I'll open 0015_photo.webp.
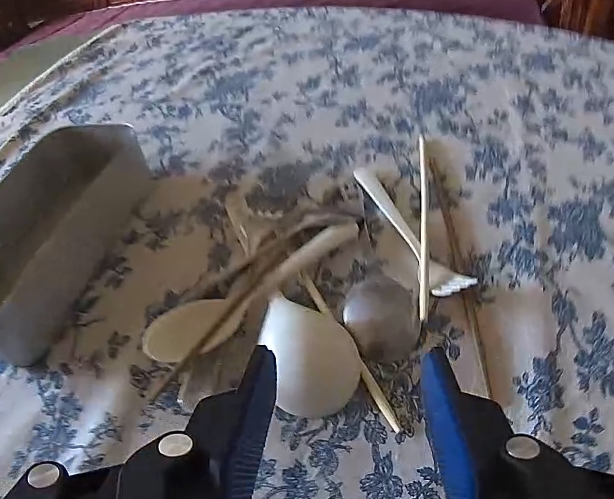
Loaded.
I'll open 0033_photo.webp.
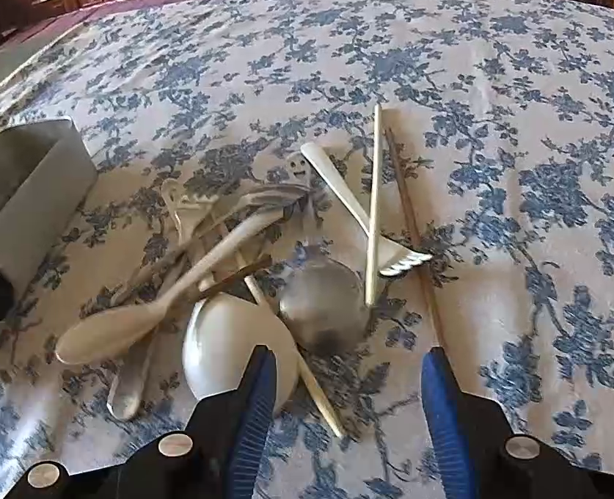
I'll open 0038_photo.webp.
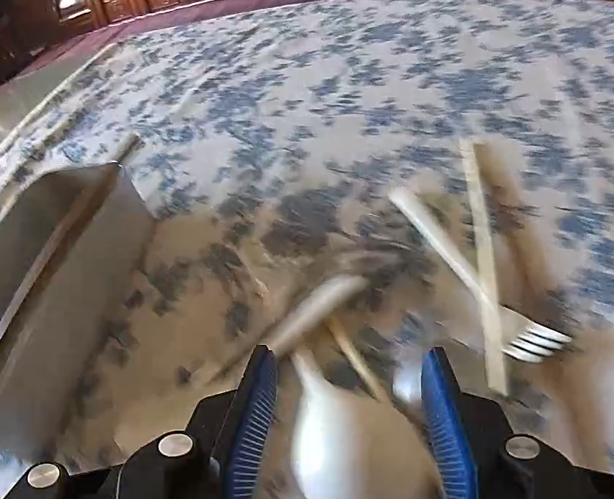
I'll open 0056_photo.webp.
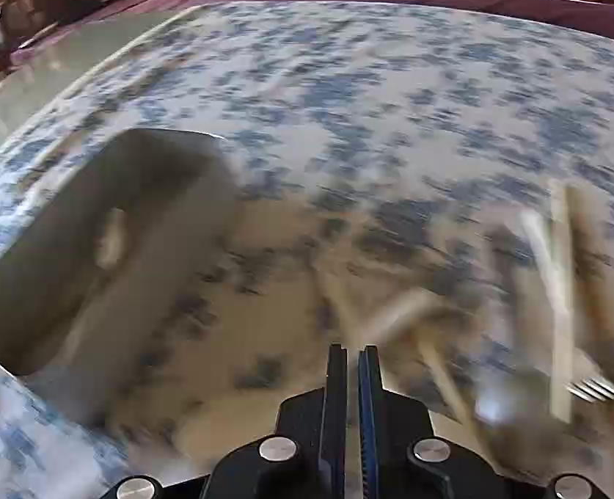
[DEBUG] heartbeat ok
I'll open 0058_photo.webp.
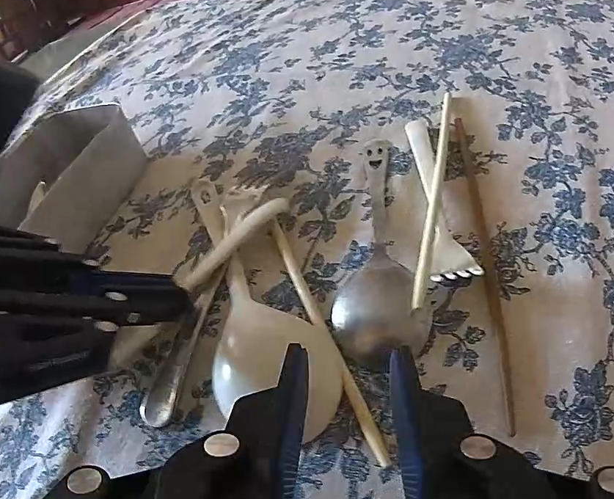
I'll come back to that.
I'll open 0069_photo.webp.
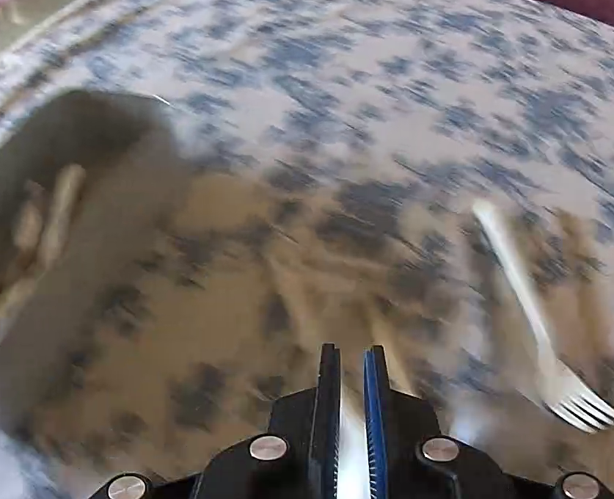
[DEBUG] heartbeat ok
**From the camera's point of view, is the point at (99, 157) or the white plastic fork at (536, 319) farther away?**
Of the white plastic fork at (536, 319) and the point at (99, 157), the one sitting further away is the point at (99, 157).

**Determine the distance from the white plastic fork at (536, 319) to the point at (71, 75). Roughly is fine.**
A straight line from the white plastic fork at (536, 319) to the point at (71, 75) would be 474 mm long.

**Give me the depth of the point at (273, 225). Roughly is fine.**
The point at (273, 225) has a depth from the camera of 262 mm.

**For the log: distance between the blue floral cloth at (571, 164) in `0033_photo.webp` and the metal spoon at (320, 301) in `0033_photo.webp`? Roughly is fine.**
Between the blue floral cloth at (571, 164) in `0033_photo.webp` and the metal spoon at (320, 301) in `0033_photo.webp`, the distance is 207 mm.

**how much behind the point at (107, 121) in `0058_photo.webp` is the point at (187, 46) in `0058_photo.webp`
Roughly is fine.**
The range offset of the point at (187, 46) in `0058_photo.webp` beyond the point at (107, 121) in `0058_photo.webp` is 194 mm.

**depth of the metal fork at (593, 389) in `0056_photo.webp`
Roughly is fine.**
The metal fork at (593, 389) in `0056_photo.webp` sits 194 mm from the camera.

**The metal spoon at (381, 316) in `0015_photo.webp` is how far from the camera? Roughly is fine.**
The depth of the metal spoon at (381, 316) in `0015_photo.webp` is 260 mm.

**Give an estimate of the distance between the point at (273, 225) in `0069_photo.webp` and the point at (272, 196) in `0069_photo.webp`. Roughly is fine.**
The distance of the point at (273, 225) in `0069_photo.webp` from the point at (272, 196) in `0069_photo.webp` is about 23 mm.

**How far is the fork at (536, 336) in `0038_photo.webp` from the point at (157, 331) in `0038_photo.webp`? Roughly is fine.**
Between the fork at (536, 336) in `0038_photo.webp` and the point at (157, 331) in `0038_photo.webp`, the distance is 212 mm.

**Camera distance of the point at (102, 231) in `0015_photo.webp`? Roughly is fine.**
The camera depth at the point at (102, 231) in `0015_photo.webp` is 321 mm.

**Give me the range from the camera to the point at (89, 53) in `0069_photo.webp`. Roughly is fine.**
Looking through the camera, the point at (89, 53) in `0069_photo.webp` is about 437 mm away.

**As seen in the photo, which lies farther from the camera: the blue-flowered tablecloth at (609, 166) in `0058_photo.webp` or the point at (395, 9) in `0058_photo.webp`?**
Ranking the blue-flowered tablecloth at (609, 166) in `0058_photo.webp` and the point at (395, 9) in `0058_photo.webp` by depth, the farther comes out as the point at (395, 9) in `0058_photo.webp`.

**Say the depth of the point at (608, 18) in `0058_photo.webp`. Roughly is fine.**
From the look of it, the point at (608, 18) in `0058_photo.webp` is 365 mm from the camera.

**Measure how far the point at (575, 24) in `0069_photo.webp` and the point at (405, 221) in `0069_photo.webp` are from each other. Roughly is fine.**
As the crow flies, the point at (575, 24) in `0069_photo.webp` to the point at (405, 221) in `0069_photo.webp` is 435 mm.

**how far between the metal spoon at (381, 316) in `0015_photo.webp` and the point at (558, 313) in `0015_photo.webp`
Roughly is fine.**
The segment joining the metal spoon at (381, 316) in `0015_photo.webp` and the point at (558, 313) in `0015_photo.webp` has a length of 111 mm.

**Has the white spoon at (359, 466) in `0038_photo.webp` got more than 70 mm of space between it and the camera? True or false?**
True.

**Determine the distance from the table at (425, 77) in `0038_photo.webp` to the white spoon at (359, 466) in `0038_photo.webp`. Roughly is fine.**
The vector from the table at (425, 77) in `0038_photo.webp` to the white spoon at (359, 466) in `0038_photo.webp` has a length of 347 mm.

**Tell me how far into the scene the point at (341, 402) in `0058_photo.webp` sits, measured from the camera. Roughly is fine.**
From the lens, the point at (341, 402) in `0058_photo.webp` is about 182 mm away.

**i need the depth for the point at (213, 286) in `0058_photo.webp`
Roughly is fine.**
Looking through the camera, the point at (213, 286) in `0058_photo.webp` is about 244 mm away.

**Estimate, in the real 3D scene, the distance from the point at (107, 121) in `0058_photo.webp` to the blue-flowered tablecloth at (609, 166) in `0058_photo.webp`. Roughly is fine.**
The direct distance between the point at (107, 121) in `0058_photo.webp` and the blue-flowered tablecloth at (609, 166) in `0058_photo.webp` works out to 372 mm.

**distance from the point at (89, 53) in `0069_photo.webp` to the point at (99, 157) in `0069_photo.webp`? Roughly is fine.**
The Euclidean distance from the point at (89, 53) in `0069_photo.webp` to the point at (99, 157) in `0069_photo.webp` measures 219 mm.

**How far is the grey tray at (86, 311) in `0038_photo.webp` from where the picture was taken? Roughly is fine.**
From the lens, the grey tray at (86, 311) in `0038_photo.webp` is about 260 mm away.

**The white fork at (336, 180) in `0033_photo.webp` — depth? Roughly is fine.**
The camera's distance to the white fork at (336, 180) in `0033_photo.webp` comes out to 288 mm.

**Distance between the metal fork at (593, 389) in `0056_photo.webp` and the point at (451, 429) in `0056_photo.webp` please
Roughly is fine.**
The direct distance between the metal fork at (593, 389) in `0056_photo.webp` and the point at (451, 429) in `0056_photo.webp` works out to 84 mm.

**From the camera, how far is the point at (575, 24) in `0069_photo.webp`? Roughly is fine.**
Measured from the camera, the point at (575, 24) in `0069_photo.webp` is 448 mm away.

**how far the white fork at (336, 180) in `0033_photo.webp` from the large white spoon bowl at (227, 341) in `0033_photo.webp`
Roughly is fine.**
From the white fork at (336, 180) in `0033_photo.webp` to the large white spoon bowl at (227, 341) in `0033_photo.webp` it is 134 mm.

